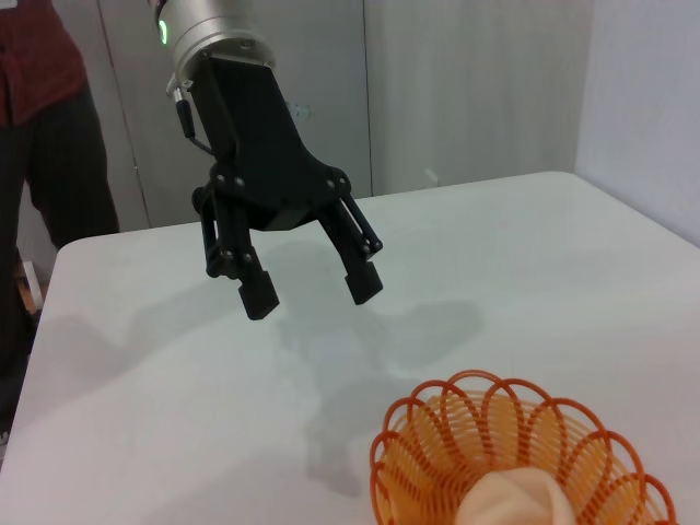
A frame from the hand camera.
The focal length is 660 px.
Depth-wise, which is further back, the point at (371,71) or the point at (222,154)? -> point at (371,71)
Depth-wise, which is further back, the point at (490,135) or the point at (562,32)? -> point at (490,135)
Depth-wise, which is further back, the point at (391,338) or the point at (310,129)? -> point at (310,129)
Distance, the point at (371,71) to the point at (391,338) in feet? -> 5
